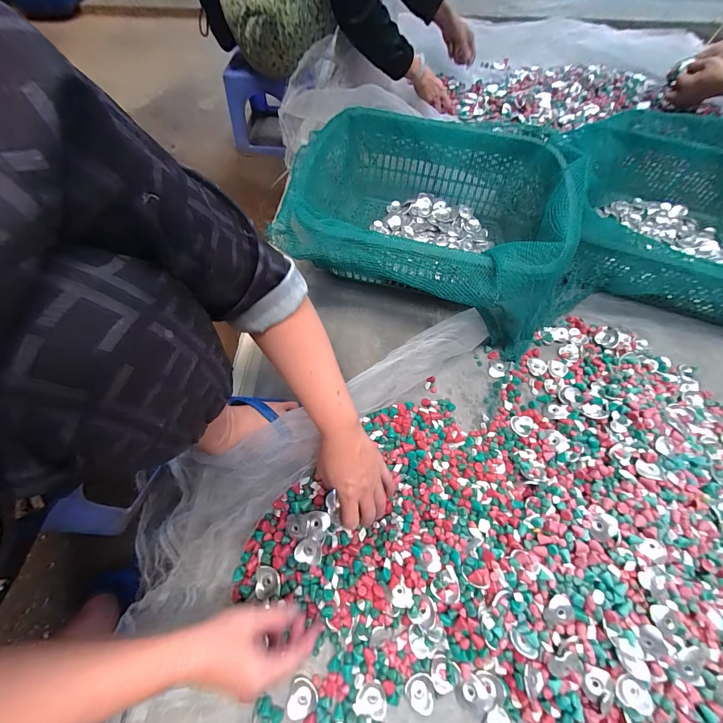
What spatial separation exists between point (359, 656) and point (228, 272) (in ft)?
1.554

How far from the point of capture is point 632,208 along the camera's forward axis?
75.7 cm

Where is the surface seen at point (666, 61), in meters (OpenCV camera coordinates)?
(1.206, -1.185, 1.258)

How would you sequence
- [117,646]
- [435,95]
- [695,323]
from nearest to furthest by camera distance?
[117,646]
[695,323]
[435,95]

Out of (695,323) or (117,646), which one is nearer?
(117,646)

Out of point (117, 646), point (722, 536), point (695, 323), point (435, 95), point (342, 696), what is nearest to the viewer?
point (117, 646)

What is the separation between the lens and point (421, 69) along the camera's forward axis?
2.627ft

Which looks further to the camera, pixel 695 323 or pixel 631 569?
pixel 695 323

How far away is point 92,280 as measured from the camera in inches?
6.04

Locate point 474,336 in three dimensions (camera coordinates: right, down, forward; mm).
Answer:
(186, -42, 525)

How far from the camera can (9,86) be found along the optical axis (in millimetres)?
110

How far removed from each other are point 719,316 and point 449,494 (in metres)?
0.644

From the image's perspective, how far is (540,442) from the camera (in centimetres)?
51.0

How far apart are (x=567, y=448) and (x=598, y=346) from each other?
0.219 m

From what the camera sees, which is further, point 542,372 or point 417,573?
point 542,372

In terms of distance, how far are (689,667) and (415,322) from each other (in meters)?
0.582

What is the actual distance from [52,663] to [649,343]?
899 mm

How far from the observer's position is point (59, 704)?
0.241 meters

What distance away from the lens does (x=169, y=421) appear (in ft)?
0.708

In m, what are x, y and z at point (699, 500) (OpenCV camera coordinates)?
(0.464, 0.191, 0.437)

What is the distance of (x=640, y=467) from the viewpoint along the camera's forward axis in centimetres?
45.2

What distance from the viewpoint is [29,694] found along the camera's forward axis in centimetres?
23.6

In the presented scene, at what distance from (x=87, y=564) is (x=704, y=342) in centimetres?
127.4
